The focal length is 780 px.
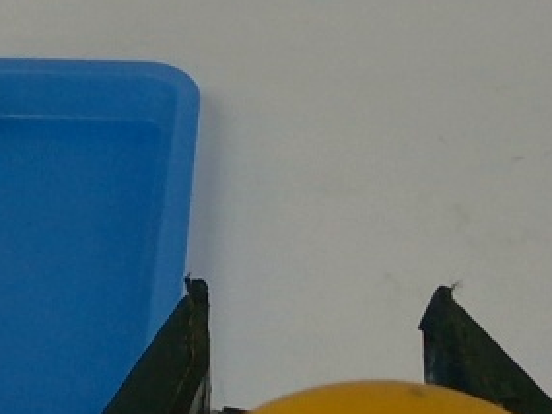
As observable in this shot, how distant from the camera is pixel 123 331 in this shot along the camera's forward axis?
1.230 ft

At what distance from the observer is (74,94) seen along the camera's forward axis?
46.7 cm

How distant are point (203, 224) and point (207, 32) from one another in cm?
18.8

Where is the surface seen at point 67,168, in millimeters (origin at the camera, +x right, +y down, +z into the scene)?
(-121, -22, 447)

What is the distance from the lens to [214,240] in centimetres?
41.9

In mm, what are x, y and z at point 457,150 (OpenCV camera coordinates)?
(111, -35, 479)

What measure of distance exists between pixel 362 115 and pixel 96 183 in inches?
6.85

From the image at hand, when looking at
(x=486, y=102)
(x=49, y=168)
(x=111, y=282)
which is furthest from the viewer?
(x=486, y=102)

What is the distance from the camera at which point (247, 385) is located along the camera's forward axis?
0.36 metres

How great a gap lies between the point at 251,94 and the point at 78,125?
0.11 m

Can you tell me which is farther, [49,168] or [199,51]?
[199,51]

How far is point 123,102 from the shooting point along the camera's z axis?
0.47m

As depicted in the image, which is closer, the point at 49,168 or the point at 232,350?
the point at 232,350

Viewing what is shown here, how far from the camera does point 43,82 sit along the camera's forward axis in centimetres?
46.3

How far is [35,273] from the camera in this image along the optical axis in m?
0.40

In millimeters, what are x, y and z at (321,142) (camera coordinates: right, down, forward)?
(28, -39, 478)

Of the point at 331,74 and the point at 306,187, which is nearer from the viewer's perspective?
the point at 306,187

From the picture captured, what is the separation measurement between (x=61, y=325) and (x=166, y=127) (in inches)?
5.57

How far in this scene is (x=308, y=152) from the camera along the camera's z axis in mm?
472

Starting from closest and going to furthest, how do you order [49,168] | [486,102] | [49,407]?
[49,407], [49,168], [486,102]

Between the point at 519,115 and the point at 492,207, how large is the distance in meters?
0.09

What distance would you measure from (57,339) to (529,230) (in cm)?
25.7

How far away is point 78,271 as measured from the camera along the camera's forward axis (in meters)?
0.40
